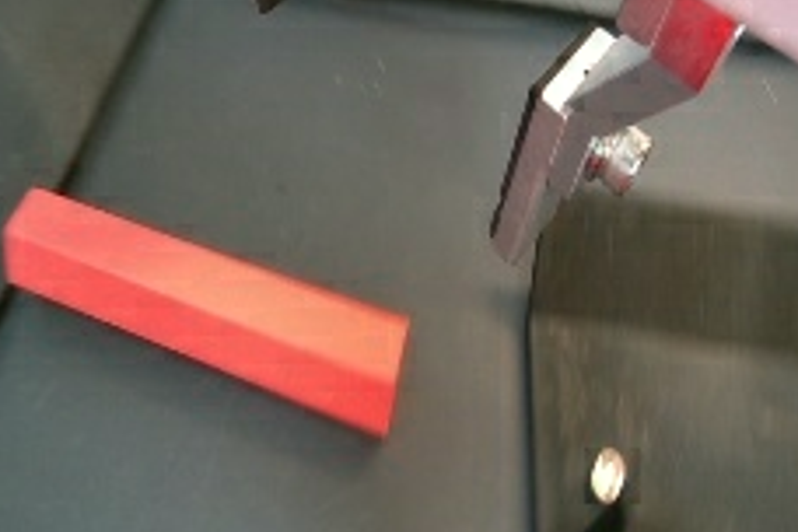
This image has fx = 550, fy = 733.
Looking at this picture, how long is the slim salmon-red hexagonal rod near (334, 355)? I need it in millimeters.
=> roughly 150 mm
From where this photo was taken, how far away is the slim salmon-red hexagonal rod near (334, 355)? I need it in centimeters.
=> roughly 17.9 cm
